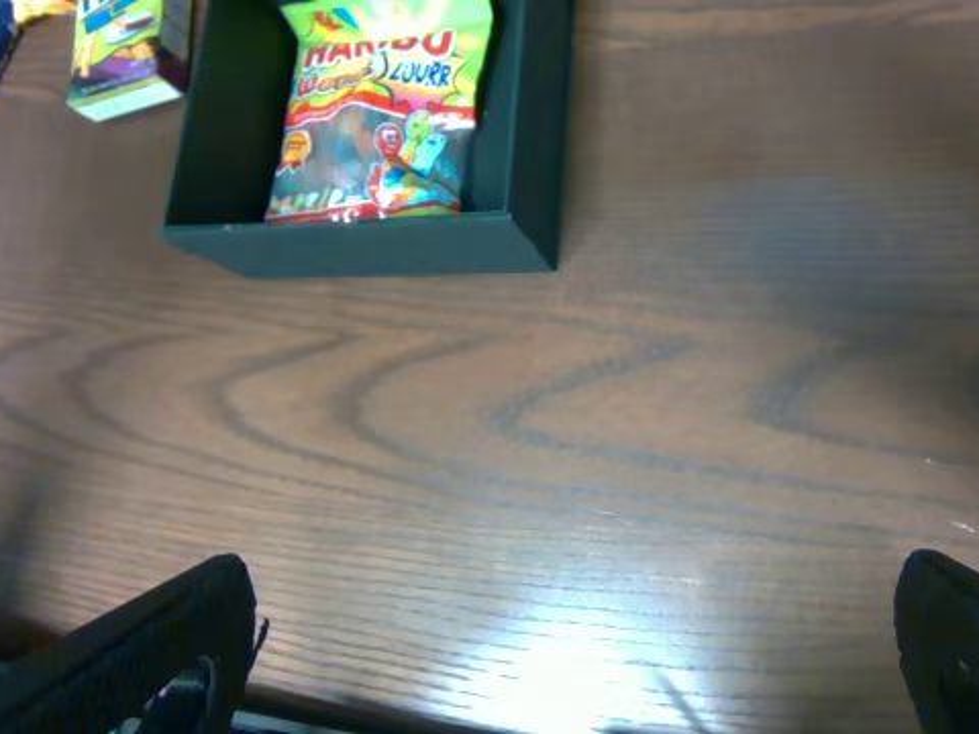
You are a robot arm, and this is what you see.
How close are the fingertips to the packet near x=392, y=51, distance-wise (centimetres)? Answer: 39.3 centimetres
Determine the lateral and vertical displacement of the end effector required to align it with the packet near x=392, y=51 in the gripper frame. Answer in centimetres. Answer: 10.7 centimetres to the left, 7.8 centimetres up
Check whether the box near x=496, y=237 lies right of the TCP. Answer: nope
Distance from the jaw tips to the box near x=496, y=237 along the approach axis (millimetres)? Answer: 248 millimetres
